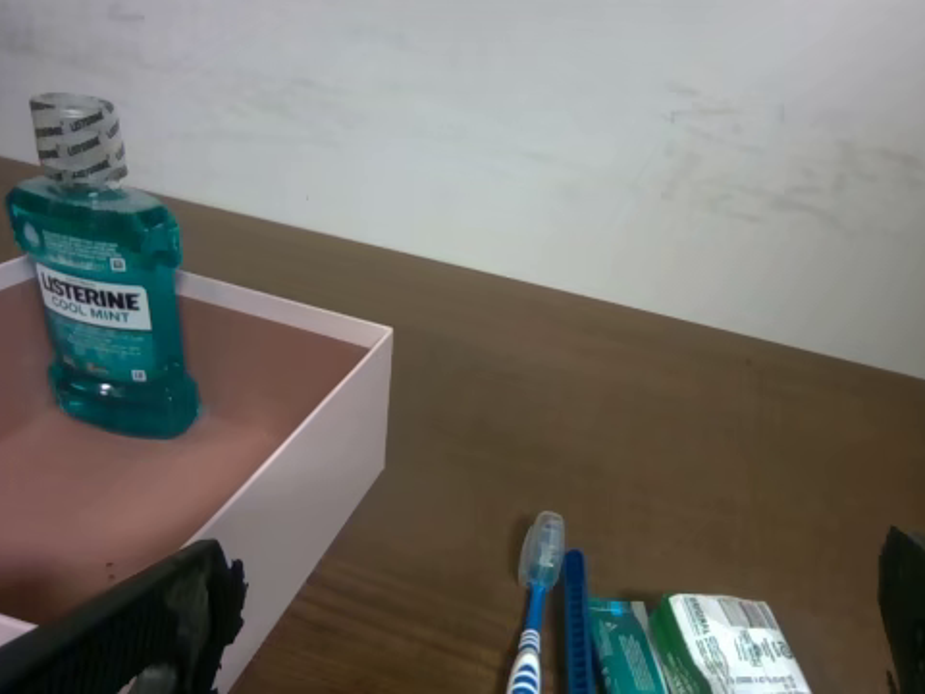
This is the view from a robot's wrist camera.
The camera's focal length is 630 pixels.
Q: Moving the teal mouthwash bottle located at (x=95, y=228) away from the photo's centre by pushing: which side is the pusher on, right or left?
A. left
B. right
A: B.
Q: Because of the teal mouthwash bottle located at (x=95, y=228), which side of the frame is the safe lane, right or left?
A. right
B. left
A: A.
